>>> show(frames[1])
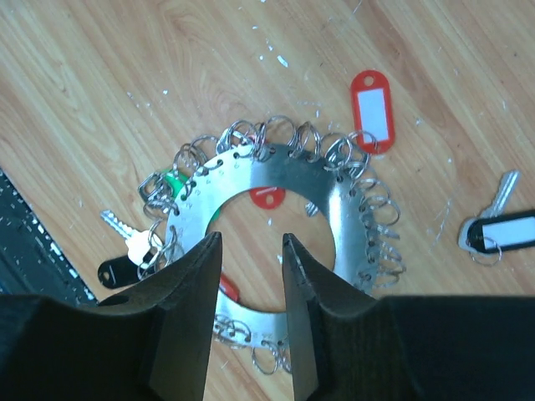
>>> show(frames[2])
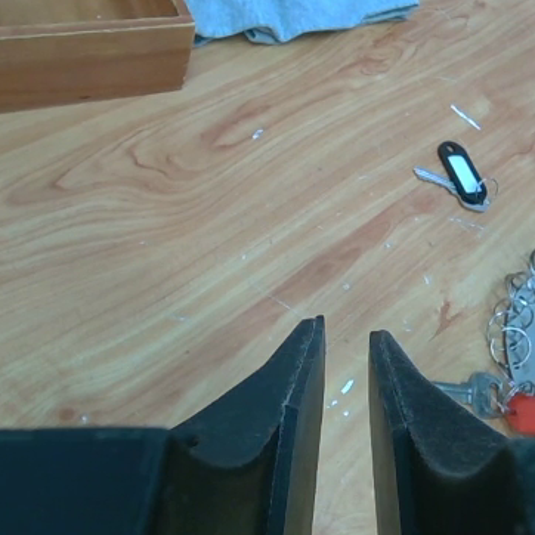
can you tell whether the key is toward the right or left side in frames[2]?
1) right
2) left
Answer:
1)
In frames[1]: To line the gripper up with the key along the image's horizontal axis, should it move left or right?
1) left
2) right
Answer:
1)
